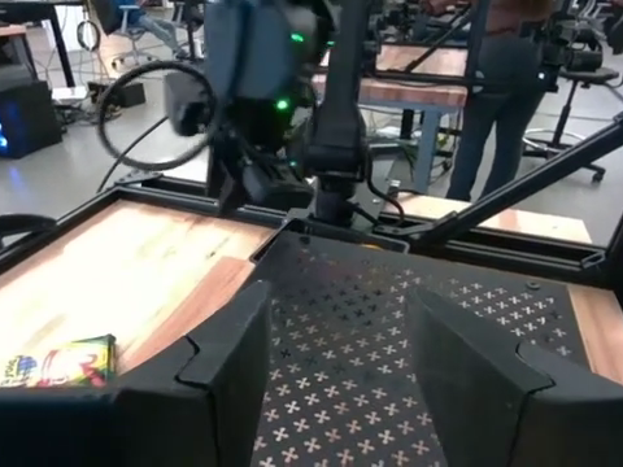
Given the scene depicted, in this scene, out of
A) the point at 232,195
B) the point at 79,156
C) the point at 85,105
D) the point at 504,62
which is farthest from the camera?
the point at 85,105

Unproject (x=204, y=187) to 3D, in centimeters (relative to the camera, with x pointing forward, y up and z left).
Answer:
(72.1, 7.9, 18.5)

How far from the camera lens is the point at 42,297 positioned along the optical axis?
495 mm

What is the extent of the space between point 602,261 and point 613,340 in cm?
10.2

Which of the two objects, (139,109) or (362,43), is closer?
(362,43)

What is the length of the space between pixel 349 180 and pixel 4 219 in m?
0.48

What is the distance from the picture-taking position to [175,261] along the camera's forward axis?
0.57m

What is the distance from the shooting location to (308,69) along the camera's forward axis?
0.32 metres

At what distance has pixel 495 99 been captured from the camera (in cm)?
176.2

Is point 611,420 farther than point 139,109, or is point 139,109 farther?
point 139,109

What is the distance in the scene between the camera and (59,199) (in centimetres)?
284.3

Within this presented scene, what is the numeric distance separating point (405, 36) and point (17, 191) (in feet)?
9.21

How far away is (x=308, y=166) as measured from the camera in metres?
0.54

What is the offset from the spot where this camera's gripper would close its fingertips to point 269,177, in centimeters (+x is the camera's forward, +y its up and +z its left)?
(24.7, 6.8, 4.3)

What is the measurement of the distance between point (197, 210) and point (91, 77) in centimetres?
470.4

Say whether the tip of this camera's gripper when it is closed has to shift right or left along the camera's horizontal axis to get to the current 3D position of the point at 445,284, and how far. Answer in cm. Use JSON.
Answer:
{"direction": "right", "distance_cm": 8.7}

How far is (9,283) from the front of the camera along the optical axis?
0.52 meters

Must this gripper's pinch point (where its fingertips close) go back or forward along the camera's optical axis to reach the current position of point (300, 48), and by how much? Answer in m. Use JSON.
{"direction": "forward", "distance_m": 0.183}

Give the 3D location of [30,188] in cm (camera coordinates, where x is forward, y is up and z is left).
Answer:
(299.0, 32.7, 205.0)

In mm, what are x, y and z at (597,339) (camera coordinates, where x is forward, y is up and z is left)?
(439, -110, -296)

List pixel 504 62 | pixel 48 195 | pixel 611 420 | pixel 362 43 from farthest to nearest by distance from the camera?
pixel 48 195, pixel 504 62, pixel 362 43, pixel 611 420

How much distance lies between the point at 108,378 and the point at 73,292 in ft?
0.58

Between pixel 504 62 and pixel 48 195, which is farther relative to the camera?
pixel 48 195

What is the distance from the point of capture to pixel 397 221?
62.5 centimetres

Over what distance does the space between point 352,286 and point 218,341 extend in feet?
0.75

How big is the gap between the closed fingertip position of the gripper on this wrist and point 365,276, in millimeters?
198

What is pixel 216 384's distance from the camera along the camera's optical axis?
6.2 cm
